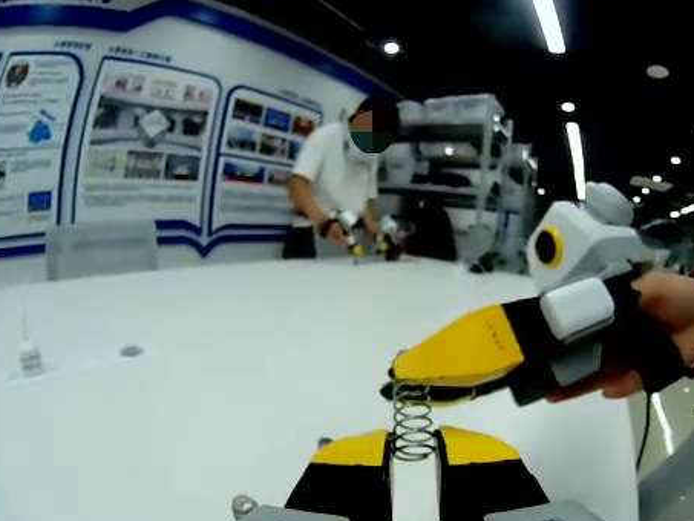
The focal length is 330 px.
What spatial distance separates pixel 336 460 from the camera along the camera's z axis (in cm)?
7.9

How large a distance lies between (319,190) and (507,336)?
4.936 feet

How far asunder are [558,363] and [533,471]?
0.634 ft

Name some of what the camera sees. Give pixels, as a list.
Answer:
- spring (409,419)

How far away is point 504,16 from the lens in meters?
2.054

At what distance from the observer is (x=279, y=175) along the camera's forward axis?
8.518 feet

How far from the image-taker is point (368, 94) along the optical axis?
3.144m

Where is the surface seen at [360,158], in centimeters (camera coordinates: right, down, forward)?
(5.8, -51.1, 157.9)

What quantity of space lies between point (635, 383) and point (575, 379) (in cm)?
6.7

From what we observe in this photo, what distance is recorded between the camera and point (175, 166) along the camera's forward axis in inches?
75.65

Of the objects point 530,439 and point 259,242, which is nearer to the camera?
point 530,439

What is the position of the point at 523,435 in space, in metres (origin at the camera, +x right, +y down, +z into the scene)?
(0.179, 0.186, 0.269)

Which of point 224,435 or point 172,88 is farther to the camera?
point 172,88

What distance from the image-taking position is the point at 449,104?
234.9 cm

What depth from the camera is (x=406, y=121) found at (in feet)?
8.482

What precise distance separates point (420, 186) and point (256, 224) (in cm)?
132.1

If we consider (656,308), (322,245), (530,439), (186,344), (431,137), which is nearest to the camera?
(656,308)

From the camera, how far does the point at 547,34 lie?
160.4 cm
